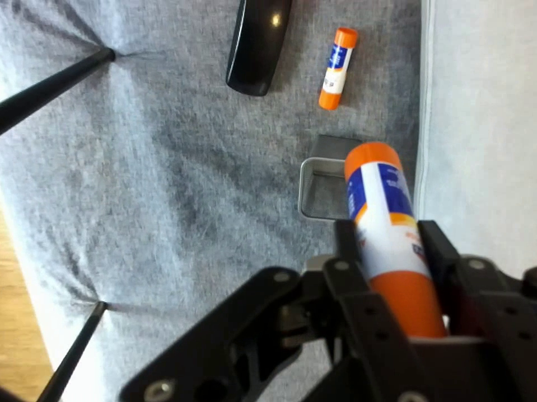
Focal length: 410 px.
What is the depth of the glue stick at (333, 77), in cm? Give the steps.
Real size ≈ 10.8 cm
Edge pixels: (325, 108), (348, 27)
Apparent size = √((348 - 325)² + (108 - 27)²) = 84 px
Depth = focal length · real size / apparent size = 410 · 10.8 / 84 = 52.7 cm
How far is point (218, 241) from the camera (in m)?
0.679
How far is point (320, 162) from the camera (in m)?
0.634
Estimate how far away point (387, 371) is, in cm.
7.6
